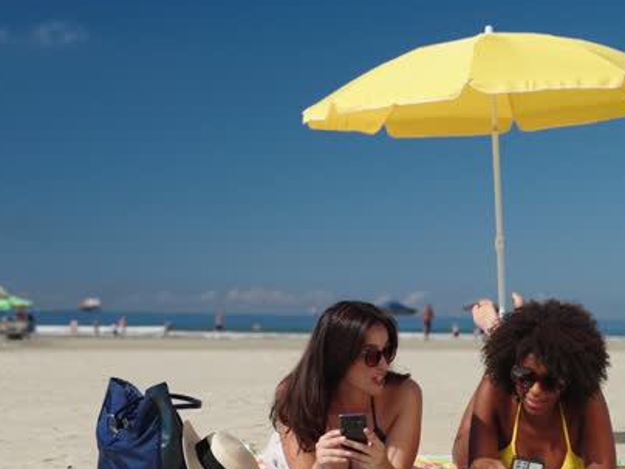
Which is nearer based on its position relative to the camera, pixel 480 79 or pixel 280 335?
pixel 480 79

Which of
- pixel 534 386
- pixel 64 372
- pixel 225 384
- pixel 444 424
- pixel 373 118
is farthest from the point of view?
pixel 64 372

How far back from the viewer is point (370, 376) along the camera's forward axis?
413 cm

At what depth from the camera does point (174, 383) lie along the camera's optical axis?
14.0 metres

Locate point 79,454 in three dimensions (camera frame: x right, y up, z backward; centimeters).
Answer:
(-157, -148, -661)

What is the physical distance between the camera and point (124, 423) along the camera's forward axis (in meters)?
4.28

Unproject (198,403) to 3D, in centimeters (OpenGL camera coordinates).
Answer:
(-49, -73, -425)

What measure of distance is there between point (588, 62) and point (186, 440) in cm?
319

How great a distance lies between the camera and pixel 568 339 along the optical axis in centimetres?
418

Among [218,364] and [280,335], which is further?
[280,335]

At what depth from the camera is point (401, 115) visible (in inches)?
281

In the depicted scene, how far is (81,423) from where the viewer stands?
343 inches

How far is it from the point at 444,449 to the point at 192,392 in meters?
5.51

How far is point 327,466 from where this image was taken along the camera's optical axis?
4.33 meters

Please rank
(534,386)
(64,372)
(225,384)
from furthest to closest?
(64,372)
(225,384)
(534,386)

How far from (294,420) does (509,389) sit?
97 cm

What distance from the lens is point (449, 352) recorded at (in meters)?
25.2

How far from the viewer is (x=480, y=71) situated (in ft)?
18.4

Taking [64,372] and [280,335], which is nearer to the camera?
[64,372]

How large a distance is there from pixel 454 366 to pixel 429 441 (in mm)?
11325

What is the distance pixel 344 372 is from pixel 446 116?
3.73 meters

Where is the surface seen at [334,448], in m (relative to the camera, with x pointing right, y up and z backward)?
(0.09, -0.89, -4.11)

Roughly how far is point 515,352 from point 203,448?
1.42 meters
